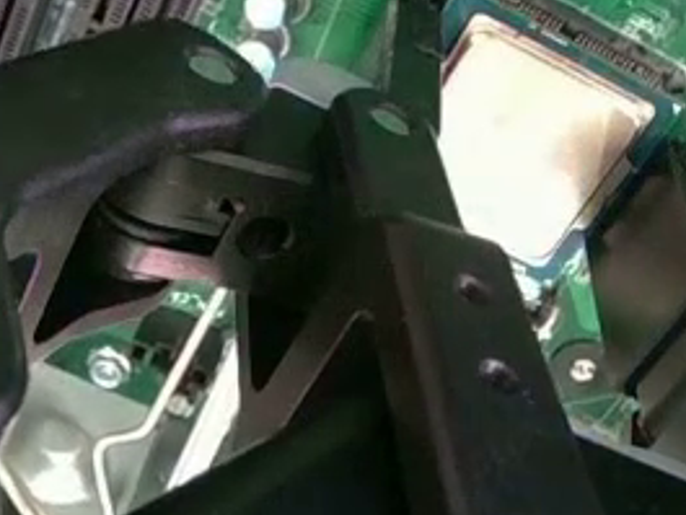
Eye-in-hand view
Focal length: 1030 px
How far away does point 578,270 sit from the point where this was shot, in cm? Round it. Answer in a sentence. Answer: Along the camera's viewing axis, point 578,270 is 18 centimetres out.
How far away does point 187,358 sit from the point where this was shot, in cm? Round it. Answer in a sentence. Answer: Along the camera's viewing axis, point 187,358 is 18 centimetres out.
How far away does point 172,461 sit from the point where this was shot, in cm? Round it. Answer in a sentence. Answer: Along the camera's viewing axis, point 172,461 is 20 centimetres out.
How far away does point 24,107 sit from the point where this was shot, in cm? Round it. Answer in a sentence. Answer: Along the camera's viewing axis, point 24,107 is 9 centimetres out.
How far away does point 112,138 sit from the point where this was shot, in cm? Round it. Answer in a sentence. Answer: Along the camera's viewing axis, point 112,138 is 9 centimetres out.
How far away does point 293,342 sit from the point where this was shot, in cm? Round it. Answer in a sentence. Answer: Along the camera's viewing axis, point 293,342 is 11 centimetres out.
